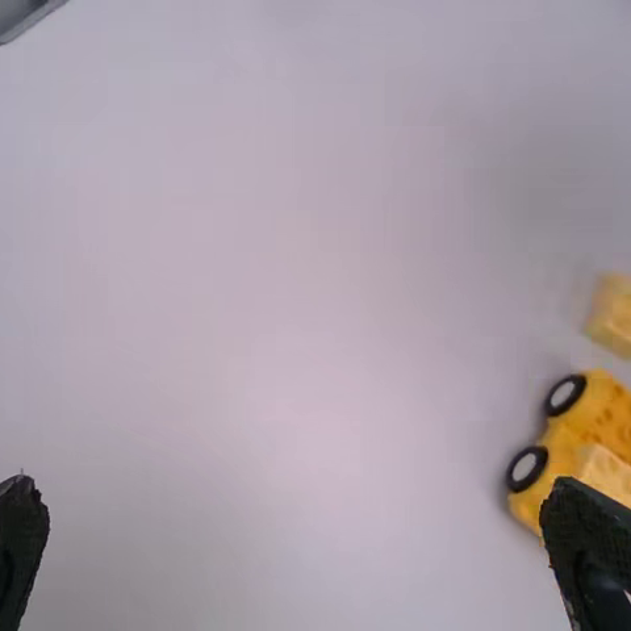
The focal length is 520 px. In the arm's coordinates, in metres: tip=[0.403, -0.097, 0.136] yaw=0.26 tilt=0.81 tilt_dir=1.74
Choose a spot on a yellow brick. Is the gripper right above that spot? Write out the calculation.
Yellow brick: pixel (627, 316)
Spot straight below the gripper: (259, 509)
Gap right in the image ≈ 0.211 m
Gap up in the image ≈ 0.103 m
Image right, in the arm's axes = (cos(yaw), sin(yaw)) = (cos(0.26), sin(0.26)) = (0.966, 0.257)
Image up, in the arm's axes = (-sin(yaw), cos(yaw)) = (-0.257, 0.966)
Move = gap right · image right + gap up · image up = 0.211 · (0.966, 0.257) + 0.103 · (-0.257, 0.966) = (0.177, 0.154) m
Target = tip + move = (0.403, -0.097) + (0.177, 0.154) = (0.580, 0.057) m
Distance to move = √(0.177² + 0.154²) = 0.235 m
Lined up (within 0.02 m)? 0.235 ≥ 0.02, so no
